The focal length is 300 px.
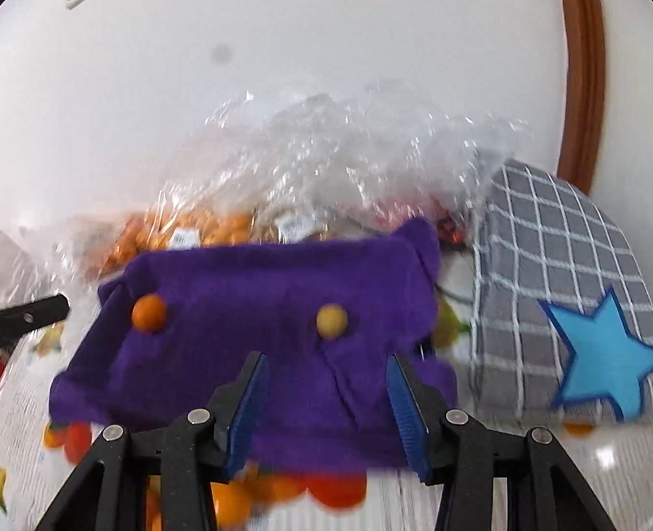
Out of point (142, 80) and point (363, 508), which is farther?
point (142, 80)

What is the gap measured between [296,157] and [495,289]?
279 millimetres

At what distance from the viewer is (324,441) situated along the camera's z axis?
15.2 centimetres

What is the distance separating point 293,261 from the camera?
0.319m

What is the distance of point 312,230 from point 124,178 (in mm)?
363

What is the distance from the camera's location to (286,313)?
10.96 inches

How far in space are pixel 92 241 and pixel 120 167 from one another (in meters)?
0.151

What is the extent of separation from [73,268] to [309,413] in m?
0.395

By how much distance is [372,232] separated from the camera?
330mm

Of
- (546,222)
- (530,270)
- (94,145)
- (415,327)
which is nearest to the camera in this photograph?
(415,327)

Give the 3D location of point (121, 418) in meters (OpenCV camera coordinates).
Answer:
(-0.161, 0.117, 0.170)

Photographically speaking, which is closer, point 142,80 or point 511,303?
point 511,303

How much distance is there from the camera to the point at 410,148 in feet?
0.902

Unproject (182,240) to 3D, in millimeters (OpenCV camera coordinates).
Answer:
(-194, -36, 369)

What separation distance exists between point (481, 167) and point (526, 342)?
0.172 meters

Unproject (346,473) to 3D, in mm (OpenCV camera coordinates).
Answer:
(13, 132, 157)

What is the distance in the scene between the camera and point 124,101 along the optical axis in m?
0.345

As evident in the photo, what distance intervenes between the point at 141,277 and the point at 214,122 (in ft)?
0.665

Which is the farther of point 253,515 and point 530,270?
point 530,270

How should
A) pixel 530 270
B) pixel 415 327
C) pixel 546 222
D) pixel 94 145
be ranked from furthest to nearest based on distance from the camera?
pixel 94 145
pixel 546 222
pixel 530 270
pixel 415 327

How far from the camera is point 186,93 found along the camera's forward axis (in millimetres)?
355

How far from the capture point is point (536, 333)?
205mm

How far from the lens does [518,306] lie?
0.752ft
